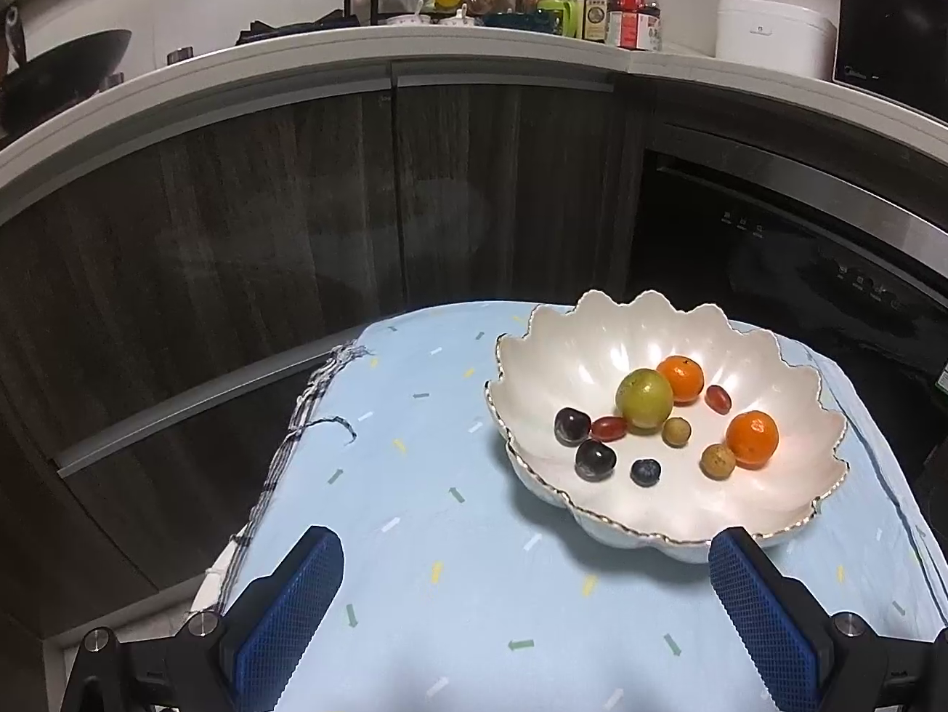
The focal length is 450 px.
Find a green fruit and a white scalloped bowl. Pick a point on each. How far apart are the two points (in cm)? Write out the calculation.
Green fruit: pixel (646, 392), depth ≈ 33.9 cm
White scalloped bowl: pixel (573, 359), depth ≈ 40.3 cm
Offset across the image ≈ 5.9 cm
Depth offset = 40.3 - 33.9 = 6.4 cm
Total distance = √(offset across the image² + depth offset²) = √(5.9² + 6.4²) = 8.7 cm
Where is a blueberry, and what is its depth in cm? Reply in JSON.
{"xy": [646, 471], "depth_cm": 31.5}
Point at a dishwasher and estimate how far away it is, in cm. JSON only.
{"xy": [803, 254], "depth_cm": 47.9}
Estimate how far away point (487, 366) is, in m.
0.43
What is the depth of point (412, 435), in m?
0.36
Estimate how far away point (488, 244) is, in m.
0.62
